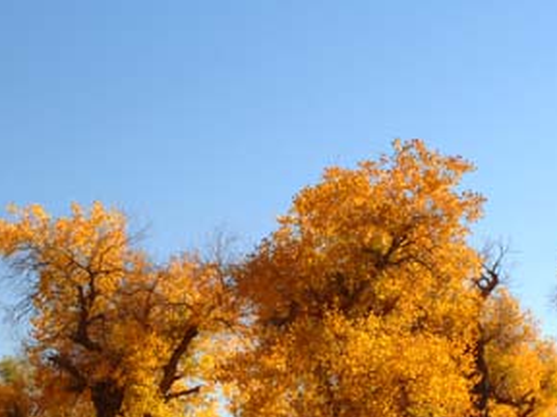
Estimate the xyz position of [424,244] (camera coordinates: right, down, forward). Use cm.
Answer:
(304, 77, 2450)

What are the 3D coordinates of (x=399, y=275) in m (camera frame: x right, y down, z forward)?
(2.54, 1.42, 24.59)

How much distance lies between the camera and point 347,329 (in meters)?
22.9

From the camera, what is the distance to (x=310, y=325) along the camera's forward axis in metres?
23.5

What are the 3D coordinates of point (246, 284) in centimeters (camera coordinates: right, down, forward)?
(-69, 165, 2486)

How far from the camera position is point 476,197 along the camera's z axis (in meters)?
24.7

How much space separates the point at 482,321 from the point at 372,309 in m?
14.7

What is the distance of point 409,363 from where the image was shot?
22.5 meters

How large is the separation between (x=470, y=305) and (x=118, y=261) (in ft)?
28.8

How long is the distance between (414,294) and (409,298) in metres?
0.16

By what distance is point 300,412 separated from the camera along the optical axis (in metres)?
23.3

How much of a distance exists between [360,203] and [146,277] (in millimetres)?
7309

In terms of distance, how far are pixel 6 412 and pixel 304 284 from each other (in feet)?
81.2

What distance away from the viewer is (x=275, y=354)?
23.5 m

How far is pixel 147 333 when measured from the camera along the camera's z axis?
28762mm

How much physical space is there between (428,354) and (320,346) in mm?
2131

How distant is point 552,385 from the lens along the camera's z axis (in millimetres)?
42894

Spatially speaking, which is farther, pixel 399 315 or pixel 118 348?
pixel 118 348

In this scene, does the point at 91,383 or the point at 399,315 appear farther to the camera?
the point at 91,383

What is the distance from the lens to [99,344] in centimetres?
2910
